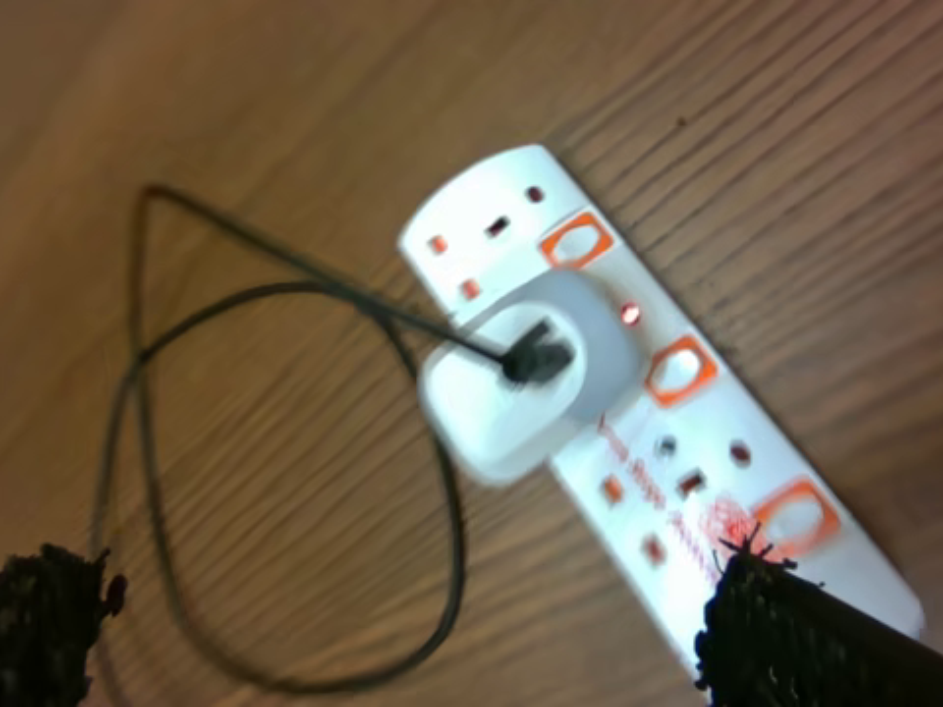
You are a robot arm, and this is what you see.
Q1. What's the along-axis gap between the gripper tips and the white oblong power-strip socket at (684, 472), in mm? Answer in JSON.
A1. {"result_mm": 94}

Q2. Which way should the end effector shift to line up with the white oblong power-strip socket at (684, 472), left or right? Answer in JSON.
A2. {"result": "right"}

